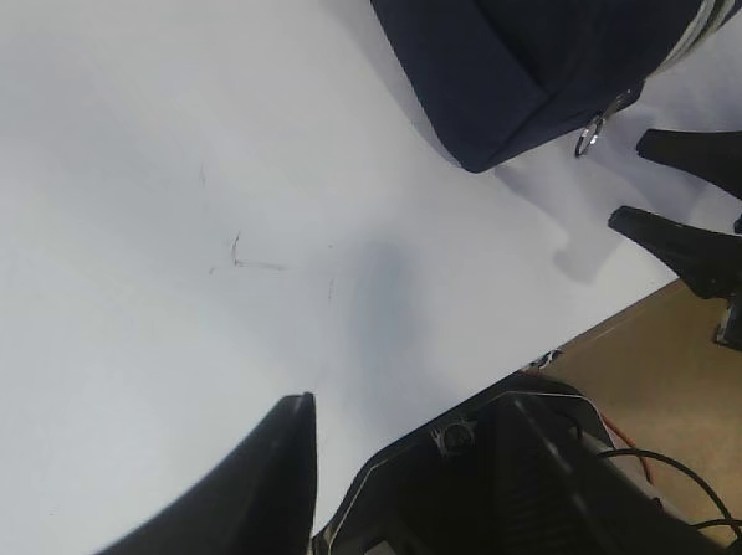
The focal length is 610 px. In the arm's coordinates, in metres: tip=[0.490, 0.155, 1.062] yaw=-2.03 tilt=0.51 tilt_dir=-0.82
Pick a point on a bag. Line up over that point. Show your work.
Bag: pixel (510, 75)
Where the gripper would land: (317, 378)
Offset right in the image ≈ 0.092 m
Offset up in the image ≈ 0.166 m
Image right, in the arm's axes = (cos(yaw), sin(yaw)) = (cos(-2.03), sin(-2.03)) = (-0.443, -0.896)
Image up, in the arm's axes = (-sin(yaw), cos(yaw)) = (0.896, -0.443)
Move = offset right * image right + offset up * image up = 0.092 * (-0.443, -0.896) + 0.166 * (0.896, -0.443) = (0.108, -0.156) m
Goal = tip + move = (0.490, 0.155) + (0.108, -0.156) = (0.598, -0.001) m
Distance to move = sqrt(0.108^2 + (-0.156)^2) = 0.190 m
Lined up before the move (within 0.02 m)? 0.190 >= 0.02, so no
